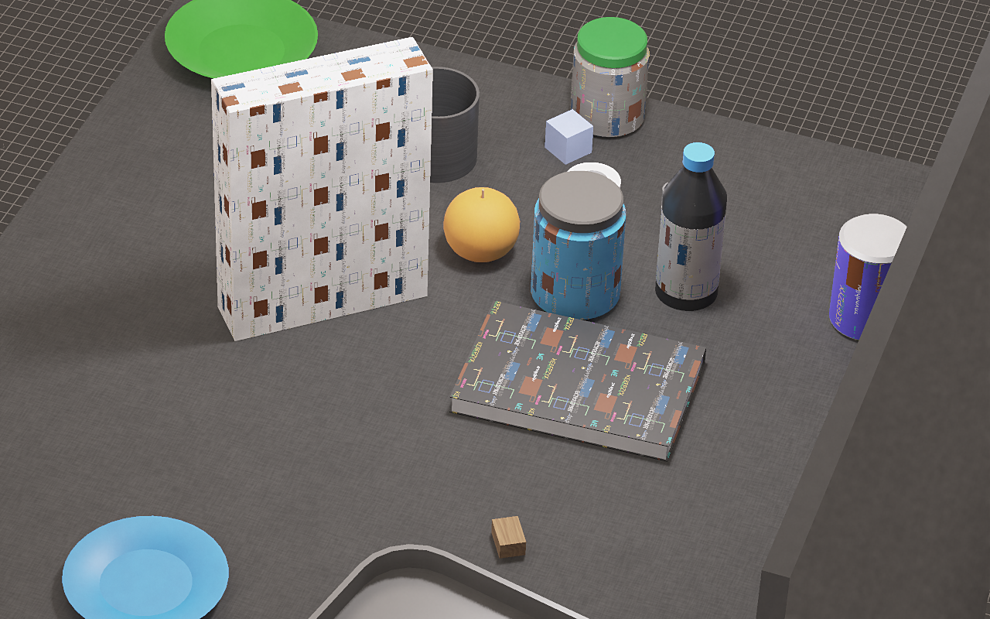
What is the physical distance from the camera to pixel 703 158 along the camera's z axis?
10.874 feet

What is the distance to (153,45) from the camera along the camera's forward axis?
371.6 centimetres

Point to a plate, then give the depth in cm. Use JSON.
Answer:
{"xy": [239, 35], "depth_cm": 372.7}

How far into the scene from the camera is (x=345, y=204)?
329.8 centimetres

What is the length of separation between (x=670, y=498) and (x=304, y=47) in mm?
760

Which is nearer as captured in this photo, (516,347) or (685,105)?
(516,347)

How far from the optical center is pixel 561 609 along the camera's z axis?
3.064m

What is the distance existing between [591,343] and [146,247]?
47.1 cm

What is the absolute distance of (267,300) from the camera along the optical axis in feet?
10.959

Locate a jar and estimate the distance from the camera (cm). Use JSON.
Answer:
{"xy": [610, 76], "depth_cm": 355.8}

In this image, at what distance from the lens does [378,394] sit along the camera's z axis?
330.9 cm

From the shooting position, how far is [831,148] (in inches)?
142.41

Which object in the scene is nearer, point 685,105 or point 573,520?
point 573,520

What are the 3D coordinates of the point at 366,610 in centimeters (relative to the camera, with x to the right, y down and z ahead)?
(-11.5, 27.2, 308.8)

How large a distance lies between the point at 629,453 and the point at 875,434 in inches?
27.66

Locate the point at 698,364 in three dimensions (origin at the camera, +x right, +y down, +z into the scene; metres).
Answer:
(0.198, 0.054, 3.325)

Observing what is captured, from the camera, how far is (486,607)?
3.096m

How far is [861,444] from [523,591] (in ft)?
2.091
